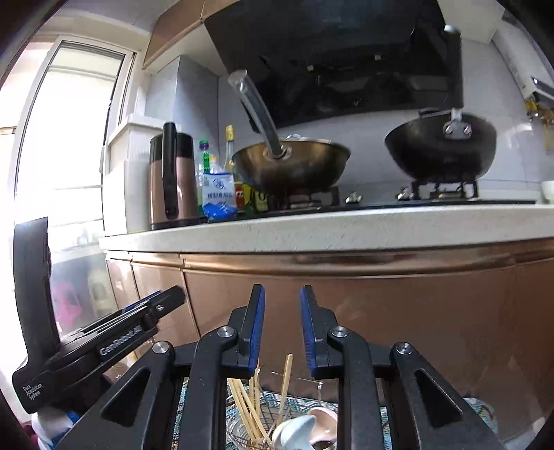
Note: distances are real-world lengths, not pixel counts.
the point at [104, 243] distance from the point at [216, 339]: 80.0 centimeters
closer to camera (the point at [437, 326] vs the point at [347, 78]): the point at [437, 326]
true distance the point at [437, 326] to the point at [229, 142]: 78.5 centimeters
the point at [303, 90] ↔ the point at [314, 166] distance: 44.2 centimeters
distance from camera to the point at [104, 243]: 57.8 centimeters
additional distance the point at [303, 90] beyond the point at [314, 166]: 20.0 centimeters
camera depth of the point at [216, 339]: 7.5 centimeters
lens-to-point at [229, 142] distance: 70.6 centimeters
